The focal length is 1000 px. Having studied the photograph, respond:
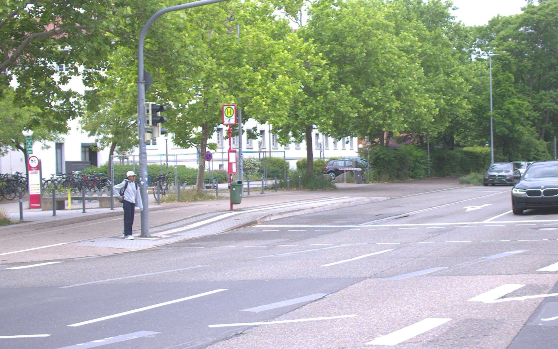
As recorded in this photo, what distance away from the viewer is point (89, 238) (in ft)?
78.4

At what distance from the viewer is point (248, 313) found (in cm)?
1080

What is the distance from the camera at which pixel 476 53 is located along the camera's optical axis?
259 feet

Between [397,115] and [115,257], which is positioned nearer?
[115,257]

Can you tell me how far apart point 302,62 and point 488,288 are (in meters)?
35.9

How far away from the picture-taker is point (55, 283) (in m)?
14.8

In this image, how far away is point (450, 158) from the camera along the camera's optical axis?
78.1 m

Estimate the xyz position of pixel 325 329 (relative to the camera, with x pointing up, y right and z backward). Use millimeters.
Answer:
(-1509, 461, -9518)

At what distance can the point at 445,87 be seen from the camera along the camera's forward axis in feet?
202

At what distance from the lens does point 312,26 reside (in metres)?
48.9

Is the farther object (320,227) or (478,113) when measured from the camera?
(478,113)

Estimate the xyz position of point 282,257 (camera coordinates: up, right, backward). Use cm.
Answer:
(-154, 9, -1785)

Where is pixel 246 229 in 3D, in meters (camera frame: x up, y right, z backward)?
(-1.54, -0.83, -26.59)

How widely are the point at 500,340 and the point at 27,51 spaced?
68.0ft

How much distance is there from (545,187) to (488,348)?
19640 millimetres

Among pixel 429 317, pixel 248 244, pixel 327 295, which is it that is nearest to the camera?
pixel 429 317

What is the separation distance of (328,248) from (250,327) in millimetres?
9986

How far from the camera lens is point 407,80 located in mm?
51311

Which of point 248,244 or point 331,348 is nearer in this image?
point 331,348

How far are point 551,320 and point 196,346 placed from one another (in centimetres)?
339

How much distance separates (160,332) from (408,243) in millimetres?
10980

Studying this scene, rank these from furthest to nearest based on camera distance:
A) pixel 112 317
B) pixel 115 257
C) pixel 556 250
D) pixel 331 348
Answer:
pixel 115 257
pixel 556 250
pixel 112 317
pixel 331 348

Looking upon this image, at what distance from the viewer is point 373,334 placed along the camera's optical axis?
916 cm
